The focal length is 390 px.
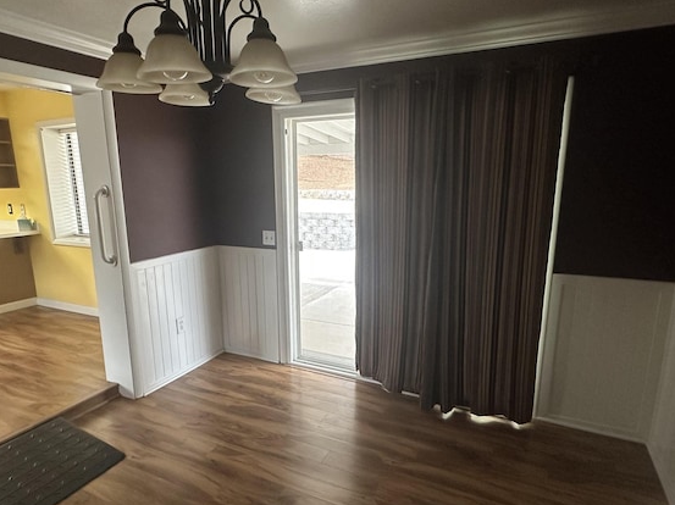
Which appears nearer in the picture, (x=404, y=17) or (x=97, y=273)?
(x=404, y=17)

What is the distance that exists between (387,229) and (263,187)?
1167 mm

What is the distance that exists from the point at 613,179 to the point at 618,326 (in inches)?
34.5

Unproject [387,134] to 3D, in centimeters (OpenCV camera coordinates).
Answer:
(33, -78, 267)

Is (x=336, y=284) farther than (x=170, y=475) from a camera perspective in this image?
Yes

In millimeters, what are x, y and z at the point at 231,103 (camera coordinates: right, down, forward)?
(-886, -1237, 3276)

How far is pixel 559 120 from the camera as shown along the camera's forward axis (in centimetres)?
229

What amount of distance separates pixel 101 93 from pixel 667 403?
3878 mm

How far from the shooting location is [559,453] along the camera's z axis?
2.38m

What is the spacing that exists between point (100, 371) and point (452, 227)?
300cm

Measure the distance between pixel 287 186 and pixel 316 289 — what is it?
8.35ft

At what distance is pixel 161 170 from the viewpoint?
3.01 metres

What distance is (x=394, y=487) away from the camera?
2.08 m

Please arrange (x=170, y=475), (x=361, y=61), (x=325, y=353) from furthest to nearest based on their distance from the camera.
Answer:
(x=325, y=353)
(x=361, y=61)
(x=170, y=475)

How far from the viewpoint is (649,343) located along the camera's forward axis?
2.39 m

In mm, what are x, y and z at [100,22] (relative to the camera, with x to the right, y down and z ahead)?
(-1345, -1302, 2220)

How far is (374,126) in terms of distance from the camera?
8.86ft

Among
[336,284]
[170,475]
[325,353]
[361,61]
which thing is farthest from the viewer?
[336,284]

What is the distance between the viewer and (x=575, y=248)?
2470 mm

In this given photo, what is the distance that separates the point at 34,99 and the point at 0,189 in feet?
4.23

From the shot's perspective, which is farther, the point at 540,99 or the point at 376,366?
the point at 376,366

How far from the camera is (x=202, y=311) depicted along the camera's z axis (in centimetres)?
347

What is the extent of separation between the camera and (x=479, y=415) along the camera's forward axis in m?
2.68
